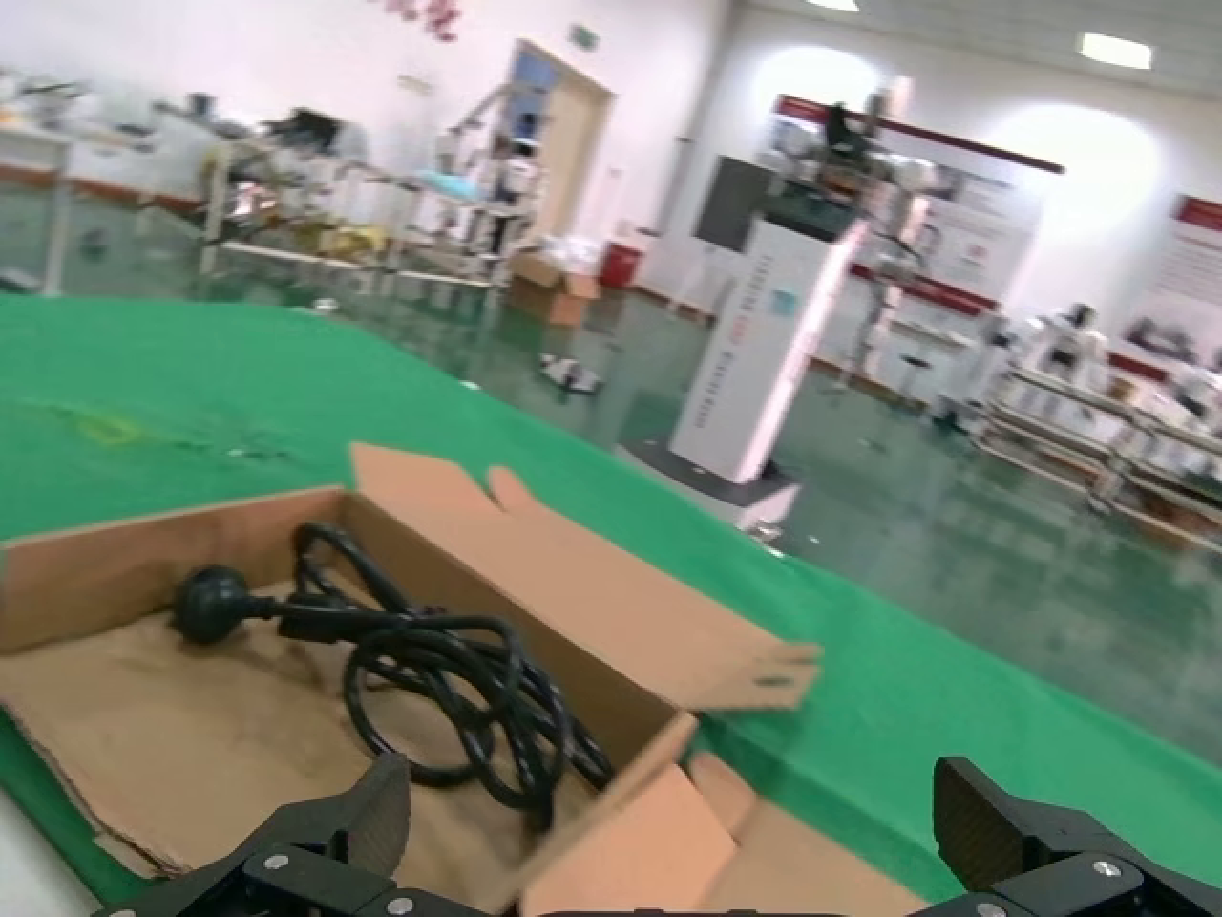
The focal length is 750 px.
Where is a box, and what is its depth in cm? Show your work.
Pixel: (554, 295)
Endpoints: (513, 277), (585, 306)
Span in the image = √((585 - 513)² + (306 - 277)²) = 78 px
Actual span ≈ 59.0 cm
Distance = focal length · actual span / span in the image = 750 · 59.0 / 78 = 567.3 cm
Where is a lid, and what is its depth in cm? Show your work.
Pixel: (680, 644)
Endpoints: (353, 453), (794, 704)
Span in the image = √((794 - 353)² + (704 - 453)²) = 507 px
Actual span ≈ 30.9 cm
Distance = focal length · actual span / span in the image = 750 · 30.9 / 507 = 45.7 cm
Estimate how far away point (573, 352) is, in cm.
485.2
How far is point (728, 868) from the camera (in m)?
0.33
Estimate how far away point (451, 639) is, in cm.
32.6
